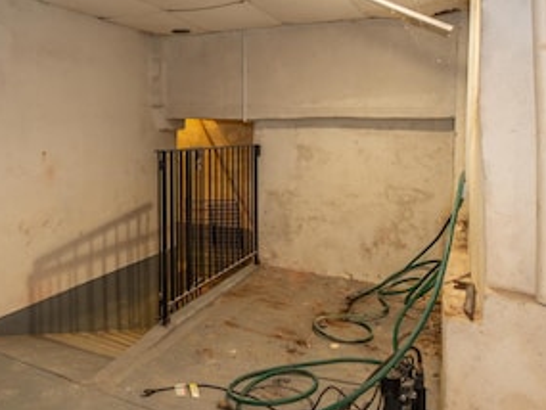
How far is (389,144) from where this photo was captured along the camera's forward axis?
454cm

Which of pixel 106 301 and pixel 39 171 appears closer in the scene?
pixel 39 171

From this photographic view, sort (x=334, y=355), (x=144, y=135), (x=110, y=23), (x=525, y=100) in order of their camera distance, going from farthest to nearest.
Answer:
(x=144, y=135) > (x=110, y=23) > (x=334, y=355) > (x=525, y=100)

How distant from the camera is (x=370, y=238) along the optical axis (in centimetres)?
474

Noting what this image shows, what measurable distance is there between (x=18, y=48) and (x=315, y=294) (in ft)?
10.6

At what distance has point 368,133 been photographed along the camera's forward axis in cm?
458

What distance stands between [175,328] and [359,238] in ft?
6.76

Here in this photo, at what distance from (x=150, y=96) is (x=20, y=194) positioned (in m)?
1.99

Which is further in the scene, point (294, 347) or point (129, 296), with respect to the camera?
point (129, 296)

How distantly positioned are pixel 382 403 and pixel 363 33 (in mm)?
2959

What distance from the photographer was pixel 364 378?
3.09m

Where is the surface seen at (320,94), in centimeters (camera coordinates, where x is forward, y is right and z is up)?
(446, 40, 105)

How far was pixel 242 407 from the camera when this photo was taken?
2.63 m

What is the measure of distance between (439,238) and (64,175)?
3187 mm

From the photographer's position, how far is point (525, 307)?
6.07ft

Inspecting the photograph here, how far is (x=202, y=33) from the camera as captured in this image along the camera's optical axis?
4619 mm

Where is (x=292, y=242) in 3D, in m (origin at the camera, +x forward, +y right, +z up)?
(4.97, 0.12, -0.34)

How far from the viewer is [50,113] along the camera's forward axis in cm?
348

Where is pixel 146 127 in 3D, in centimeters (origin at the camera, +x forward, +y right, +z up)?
(483, -139, 84)

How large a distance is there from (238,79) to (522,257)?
10.9 ft

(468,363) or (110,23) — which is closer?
(468,363)

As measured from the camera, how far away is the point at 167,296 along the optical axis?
3.51 m

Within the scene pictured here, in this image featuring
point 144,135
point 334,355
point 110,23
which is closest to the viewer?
point 334,355
